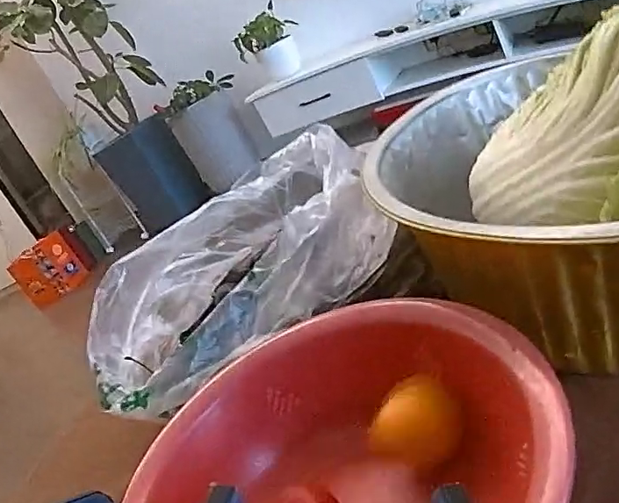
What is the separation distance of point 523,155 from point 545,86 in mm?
42

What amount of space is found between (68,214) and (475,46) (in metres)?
2.36

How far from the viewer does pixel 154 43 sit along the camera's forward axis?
2399 mm

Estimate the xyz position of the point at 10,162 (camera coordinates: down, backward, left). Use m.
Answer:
(-0.624, -2.922, 1.818)

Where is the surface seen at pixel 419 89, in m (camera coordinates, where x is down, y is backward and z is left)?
(-0.626, -1.948, -0.401)

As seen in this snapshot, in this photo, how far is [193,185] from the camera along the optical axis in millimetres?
2603

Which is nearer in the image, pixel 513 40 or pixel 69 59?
pixel 513 40

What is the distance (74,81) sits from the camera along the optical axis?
8.553 ft

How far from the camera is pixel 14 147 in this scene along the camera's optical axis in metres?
2.85

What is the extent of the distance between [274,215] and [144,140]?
2.17 m

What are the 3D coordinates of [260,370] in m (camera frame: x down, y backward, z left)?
(0.061, -0.272, 0.026)

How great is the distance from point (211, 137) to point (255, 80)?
325mm

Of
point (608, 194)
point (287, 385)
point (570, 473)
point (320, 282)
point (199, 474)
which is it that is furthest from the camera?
point (320, 282)

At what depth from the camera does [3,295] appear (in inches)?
148.49

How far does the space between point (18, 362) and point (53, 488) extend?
2325 millimetres

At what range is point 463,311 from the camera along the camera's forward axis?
226mm

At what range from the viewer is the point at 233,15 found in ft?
7.30

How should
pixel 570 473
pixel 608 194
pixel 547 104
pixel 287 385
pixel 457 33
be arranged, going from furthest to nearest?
pixel 457 33
pixel 287 385
pixel 547 104
pixel 608 194
pixel 570 473

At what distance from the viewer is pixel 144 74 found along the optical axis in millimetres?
2339

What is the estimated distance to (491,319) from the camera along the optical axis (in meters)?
0.21

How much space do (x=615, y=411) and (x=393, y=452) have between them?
10.5cm

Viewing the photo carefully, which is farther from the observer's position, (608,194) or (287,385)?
(287,385)

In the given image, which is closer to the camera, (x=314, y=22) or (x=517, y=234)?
(x=517, y=234)
